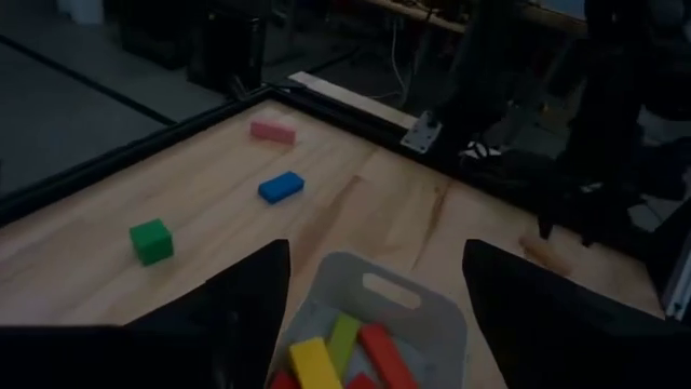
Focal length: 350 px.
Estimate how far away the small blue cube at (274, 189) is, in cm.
50.1
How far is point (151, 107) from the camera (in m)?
2.123
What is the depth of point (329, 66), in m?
3.250
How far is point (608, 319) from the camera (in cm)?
6.0
